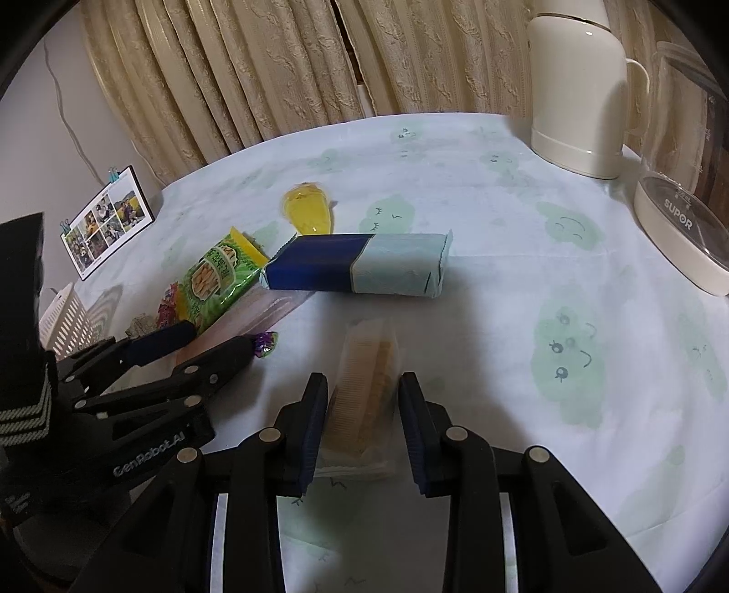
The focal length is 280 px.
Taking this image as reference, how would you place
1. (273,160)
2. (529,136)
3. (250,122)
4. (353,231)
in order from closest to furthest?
(353,231) → (529,136) → (273,160) → (250,122)

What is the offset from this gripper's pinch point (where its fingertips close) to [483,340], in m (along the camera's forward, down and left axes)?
(0.004, -0.021, -0.060)

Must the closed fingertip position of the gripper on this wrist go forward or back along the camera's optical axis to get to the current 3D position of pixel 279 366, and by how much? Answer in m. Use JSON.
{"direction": "forward", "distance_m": 0.024}

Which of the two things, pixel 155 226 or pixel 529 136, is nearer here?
pixel 529 136

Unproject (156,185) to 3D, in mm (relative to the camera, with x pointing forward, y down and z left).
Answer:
(985, -603, 999)

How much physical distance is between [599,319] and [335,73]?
0.83m

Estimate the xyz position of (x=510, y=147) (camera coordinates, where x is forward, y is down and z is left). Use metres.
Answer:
(0.267, -0.199, -0.181)

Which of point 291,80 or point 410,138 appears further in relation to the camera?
point 291,80

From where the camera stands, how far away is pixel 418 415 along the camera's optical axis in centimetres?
9.0

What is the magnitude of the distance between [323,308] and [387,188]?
146mm

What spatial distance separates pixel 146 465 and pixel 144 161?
4.769ft

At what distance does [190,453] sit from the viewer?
0.208 ft

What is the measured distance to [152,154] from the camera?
85.7 centimetres

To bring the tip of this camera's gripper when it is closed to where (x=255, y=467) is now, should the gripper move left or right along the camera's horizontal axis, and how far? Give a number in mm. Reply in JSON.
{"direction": "left", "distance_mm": 30}

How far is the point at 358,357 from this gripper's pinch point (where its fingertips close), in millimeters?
17

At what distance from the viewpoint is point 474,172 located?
23.9cm

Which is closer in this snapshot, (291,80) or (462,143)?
(462,143)

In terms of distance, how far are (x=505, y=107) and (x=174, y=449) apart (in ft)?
3.20

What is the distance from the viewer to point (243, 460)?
0.07 metres

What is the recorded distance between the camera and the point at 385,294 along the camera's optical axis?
16.6cm

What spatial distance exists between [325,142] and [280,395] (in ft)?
1.24

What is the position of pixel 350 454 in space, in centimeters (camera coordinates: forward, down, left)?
(9.7, 5.5, 0.5)

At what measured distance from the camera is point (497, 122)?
30.2cm

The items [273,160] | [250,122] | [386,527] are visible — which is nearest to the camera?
[386,527]

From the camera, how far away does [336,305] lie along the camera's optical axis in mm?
171

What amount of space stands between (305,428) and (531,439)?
9.5 cm

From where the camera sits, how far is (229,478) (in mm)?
63
